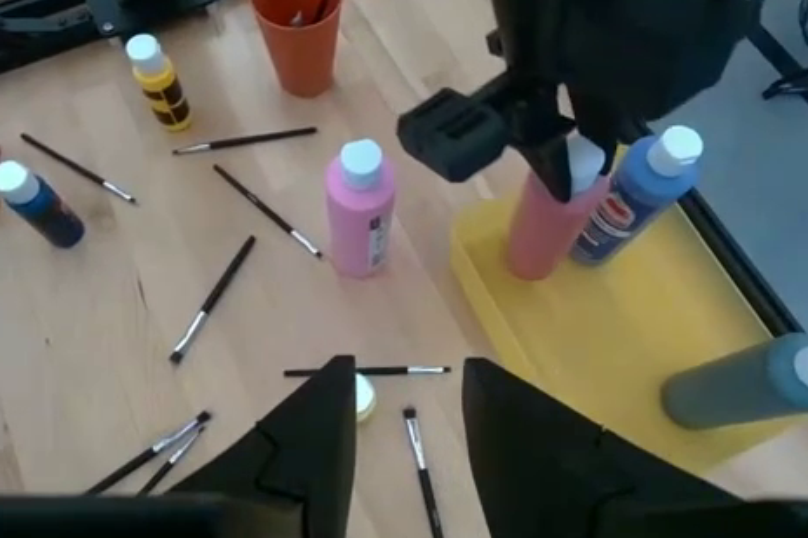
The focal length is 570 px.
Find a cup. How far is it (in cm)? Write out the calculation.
Pixel: (289, 39)
Opposite edges: (263, 36), (336, 36)
Size in pixels = 336 - 263 = 73 px
Actual size: about 6.4 cm
Depth = focal length * actual size / size in pixels = 570 * 6.4 / 73 = 50.0 cm
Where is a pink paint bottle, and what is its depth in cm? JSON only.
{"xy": [359, 169], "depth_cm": 36.1}
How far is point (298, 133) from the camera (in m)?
0.556
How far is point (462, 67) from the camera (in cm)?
58.9
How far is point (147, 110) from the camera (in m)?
0.565
